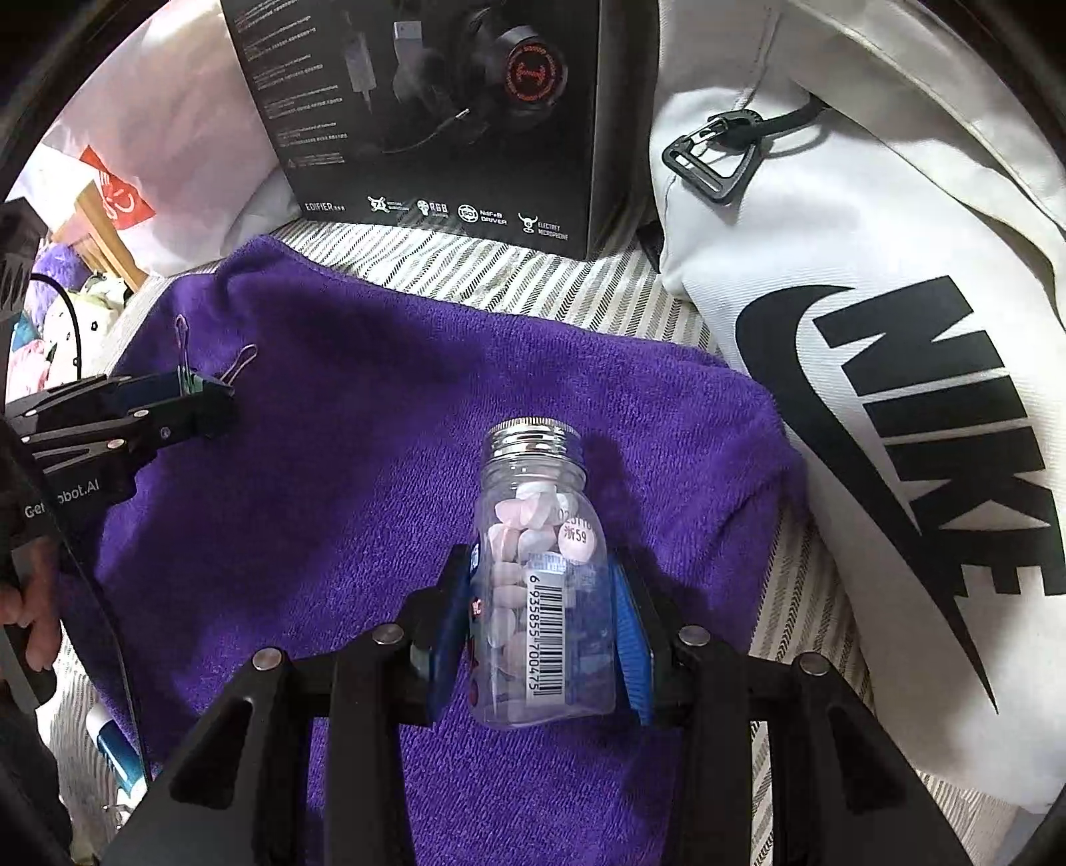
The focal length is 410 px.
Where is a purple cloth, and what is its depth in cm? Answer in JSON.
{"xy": [294, 530], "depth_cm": 13.2}
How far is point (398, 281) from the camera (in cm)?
18.9
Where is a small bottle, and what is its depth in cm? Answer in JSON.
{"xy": [541, 609], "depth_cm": 8.6}
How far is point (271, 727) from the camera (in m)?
0.04
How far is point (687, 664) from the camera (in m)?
0.07
